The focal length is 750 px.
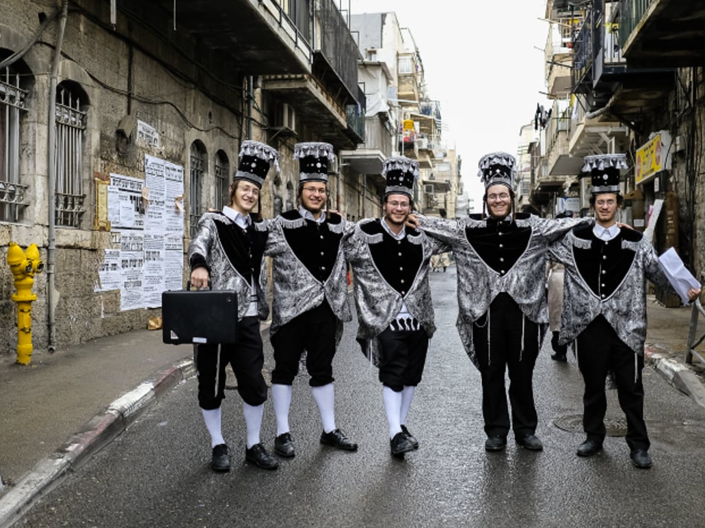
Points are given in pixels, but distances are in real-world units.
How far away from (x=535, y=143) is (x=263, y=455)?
167 ft

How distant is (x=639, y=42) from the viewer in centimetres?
1248

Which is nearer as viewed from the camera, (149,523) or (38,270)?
(149,523)

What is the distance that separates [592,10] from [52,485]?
16.7 metres

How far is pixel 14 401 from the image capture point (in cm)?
603

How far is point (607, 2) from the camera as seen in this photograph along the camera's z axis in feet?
59.7

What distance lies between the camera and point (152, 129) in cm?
1160

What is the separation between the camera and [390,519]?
3.74m

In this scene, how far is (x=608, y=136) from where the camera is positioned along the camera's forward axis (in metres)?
23.5

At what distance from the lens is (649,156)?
17.4 metres

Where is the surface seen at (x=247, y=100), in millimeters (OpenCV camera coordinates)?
(-2326, -3623, 16440)

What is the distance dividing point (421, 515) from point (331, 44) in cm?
1781

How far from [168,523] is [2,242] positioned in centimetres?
506

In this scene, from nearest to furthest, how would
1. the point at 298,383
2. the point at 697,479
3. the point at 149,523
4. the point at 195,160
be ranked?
the point at 149,523 < the point at 697,479 < the point at 298,383 < the point at 195,160

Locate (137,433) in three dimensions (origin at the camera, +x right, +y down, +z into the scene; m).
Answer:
(-1.62, 1.28, 5.62)

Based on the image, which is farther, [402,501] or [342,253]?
[342,253]

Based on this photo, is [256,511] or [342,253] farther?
[342,253]

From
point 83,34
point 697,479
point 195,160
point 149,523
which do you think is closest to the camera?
point 149,523

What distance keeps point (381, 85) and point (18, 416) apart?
3155 cm

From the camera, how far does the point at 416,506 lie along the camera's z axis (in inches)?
155

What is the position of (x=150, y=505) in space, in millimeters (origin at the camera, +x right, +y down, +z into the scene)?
(-1087, 1296, 3985)

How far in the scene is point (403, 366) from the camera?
4.99 metres

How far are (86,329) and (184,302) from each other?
5.78 metres
